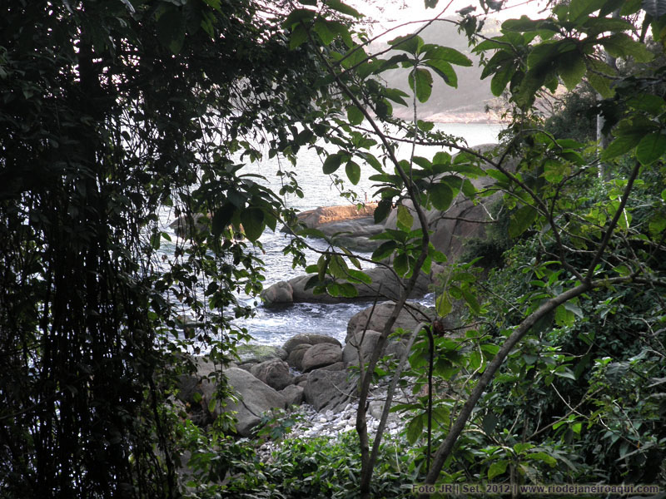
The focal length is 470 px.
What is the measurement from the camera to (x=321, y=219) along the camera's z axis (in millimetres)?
15031

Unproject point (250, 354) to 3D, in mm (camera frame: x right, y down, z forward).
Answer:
(-1354, 1721, 7758)

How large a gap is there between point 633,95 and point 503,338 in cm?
207

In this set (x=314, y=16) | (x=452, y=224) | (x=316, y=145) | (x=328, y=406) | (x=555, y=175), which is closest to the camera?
(x=314, y=16)

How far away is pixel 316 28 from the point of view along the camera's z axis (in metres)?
1.06

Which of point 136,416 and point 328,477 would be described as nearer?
point 136,416

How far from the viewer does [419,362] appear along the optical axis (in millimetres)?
1297

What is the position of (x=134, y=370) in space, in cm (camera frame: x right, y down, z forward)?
(-72, 44, 171)

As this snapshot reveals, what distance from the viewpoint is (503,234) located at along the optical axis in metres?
7.47

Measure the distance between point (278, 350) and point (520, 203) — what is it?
7.06m

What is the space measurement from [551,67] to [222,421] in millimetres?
2093

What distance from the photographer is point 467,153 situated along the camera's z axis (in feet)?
3.84

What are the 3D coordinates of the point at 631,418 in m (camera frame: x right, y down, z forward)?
(1.14, 0.65, 1.81)

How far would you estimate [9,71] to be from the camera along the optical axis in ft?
4.24

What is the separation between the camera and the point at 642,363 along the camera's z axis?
82.8 inches

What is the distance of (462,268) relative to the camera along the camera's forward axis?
1256 mm

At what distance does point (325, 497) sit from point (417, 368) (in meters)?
1.08

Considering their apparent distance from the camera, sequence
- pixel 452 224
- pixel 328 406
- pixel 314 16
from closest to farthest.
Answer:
pixel 314 16
pixel 328 406
pixel 452 224

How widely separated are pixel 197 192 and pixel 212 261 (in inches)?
33.1

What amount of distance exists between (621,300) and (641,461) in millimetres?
1907

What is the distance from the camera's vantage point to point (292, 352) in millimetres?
7902

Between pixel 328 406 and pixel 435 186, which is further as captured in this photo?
pixel 328 406

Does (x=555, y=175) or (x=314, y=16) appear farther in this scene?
(x=555, y=175)
